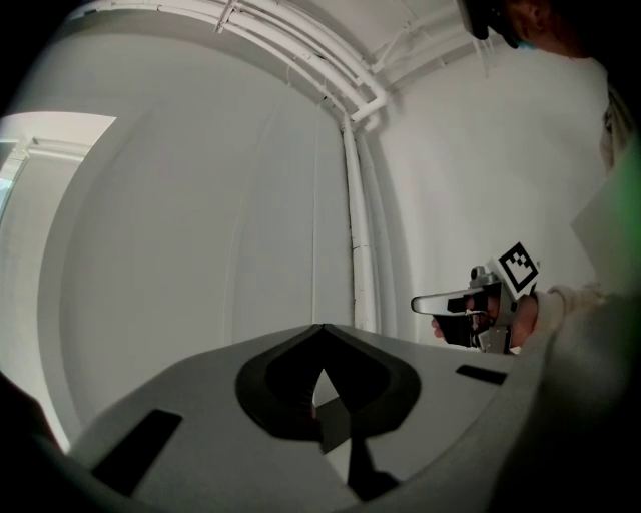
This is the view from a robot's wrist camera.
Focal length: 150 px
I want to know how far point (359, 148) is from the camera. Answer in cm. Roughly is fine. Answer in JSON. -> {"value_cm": 108}
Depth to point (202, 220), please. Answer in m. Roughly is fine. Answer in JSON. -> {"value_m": 0.34}
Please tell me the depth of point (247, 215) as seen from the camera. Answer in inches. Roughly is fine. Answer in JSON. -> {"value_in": 17}
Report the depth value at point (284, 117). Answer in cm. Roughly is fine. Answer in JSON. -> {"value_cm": 60}
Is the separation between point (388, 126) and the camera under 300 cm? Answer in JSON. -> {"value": true}
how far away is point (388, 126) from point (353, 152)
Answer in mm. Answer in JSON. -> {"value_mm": 822}
